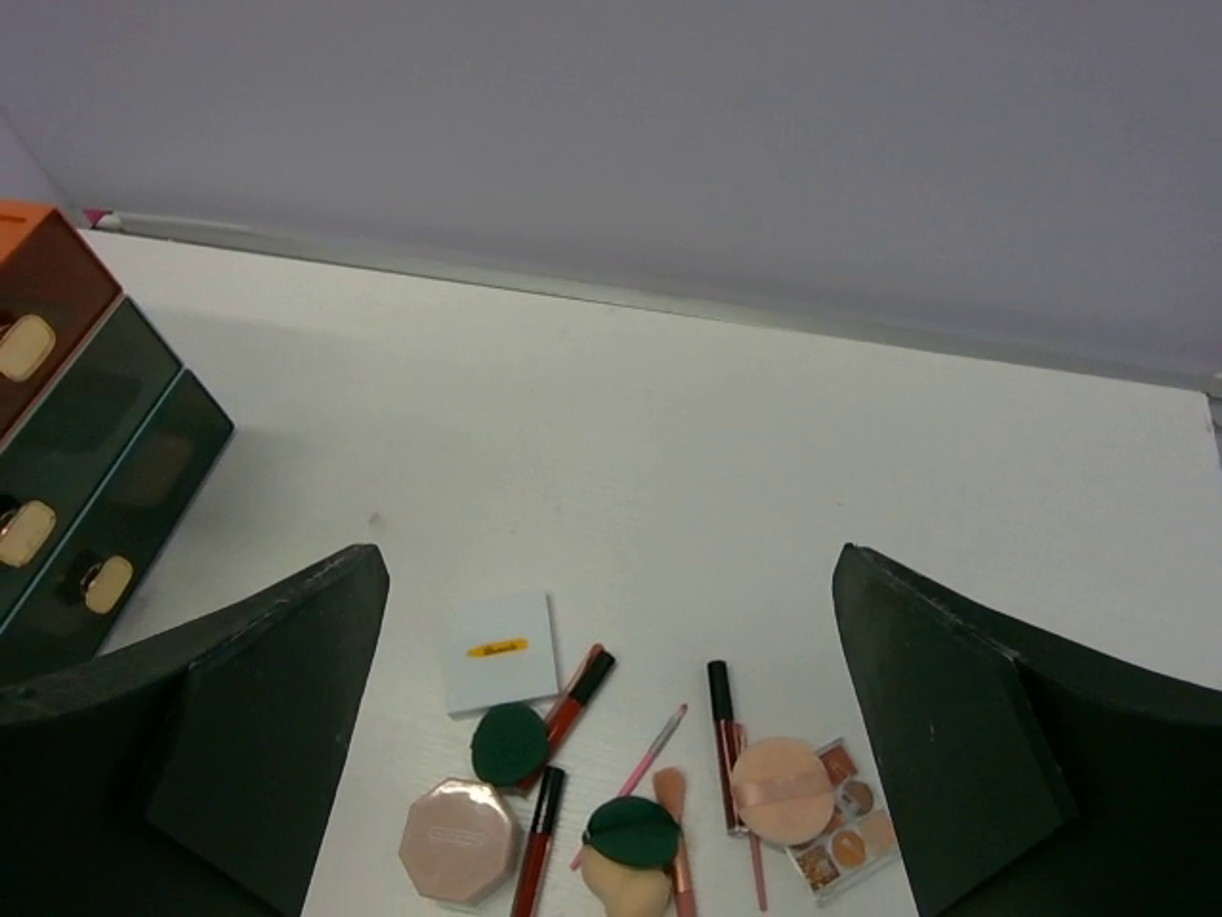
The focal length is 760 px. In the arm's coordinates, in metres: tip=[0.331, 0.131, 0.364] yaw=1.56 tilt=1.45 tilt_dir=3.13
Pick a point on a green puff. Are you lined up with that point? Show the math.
Green puff: at (634, 831)
Spot straight below the gripper: (648, 824)
Gap right in the picture ≈ -0.008 m
Gap up in the picture ≈ -0.004 m
Picture right, in the arm's axes = (cos(yaw), sin(yaw)) = (cos(1.56), sin(1.56)) = (0.011, 1.000)
Picture up, in the arm's axes = (-sin(yaw), cos(yaw)) = (-1.000, 0.011)
Move = gap right × picture right + gap up × picture up = -0.008 × (0.011, 1.000) + (-0.004) × (-1.000, 0.011) = (0.004, -0.008) m
Goal = tip + move = (0.331, 0.131) + (0.004, -0.008) = (0.335, 0.123) m
Length of the move = √(0.004² + (-0.008)²) = 0.009 m
Lined up (within 0.02 m)? 0.009 < 0.02, so yes
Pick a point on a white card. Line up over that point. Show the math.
White card: at (499, 654)
Spot straight below the gripper: (648, 824)
Gap right in the picture ≈ -0.097 m
Gap up in the picture ≈ 0.108 m
Picture right, in the arm's axes = (cos(yaw), sin(yaw)) = (cos(1.56), sin(1.56)) = (0.011, 1.000)
Picture up, in the arm's axes = (-sin(yaw), cos(yaw)) = (-1.000, 0.011)
Move = gap right × picture right + gap up × picture up = -0.097 × (0.011, 1.000) + 0.108 × (-1.000, 0.011) = (-0.109, -0.096) m
Goal = tip + move = (0.331, 0.131) + (-0.109, -0.096) = (0.222, 0.035) m
Length of the move = √((-0.109)² + (-0.096)²) = 0.145 m
Already lined up (within 0.02 m)? 0.145 ≥ 0.02, so no
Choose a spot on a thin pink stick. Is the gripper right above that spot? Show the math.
Thin pink stick: at (673, 725)
Spot straight below the gripper: (648, 824)
Gap right in the picture ≈ 0.016 m
Gap up in the picture ≈ 0.062 m
Picture right, in the arm's axes = (cos(yaw), sin(yaw)) = (cos(1.56), sin(1.56)) = (0.011, 1.000)
Picture up, in the arm's axes = (-sin(yaw), cos(yaw)) = (-1.000, 0.011)
Move = gap right × picture right + gap up × picture up = 0.016 × (0.011, 1.000) + 0.062 × (-1.000, 0.011) = (-0.062, 0.017) m
Goal = tip + move = (0.331, 0.131) + (-0.062, 0.017) = (0.269, 0.148) m
Length of the move = √((-0.062)² + 0.017²) = 0.064 m
Lined up (within 0.02 m)? 0.064 ≥ 0.02, so no
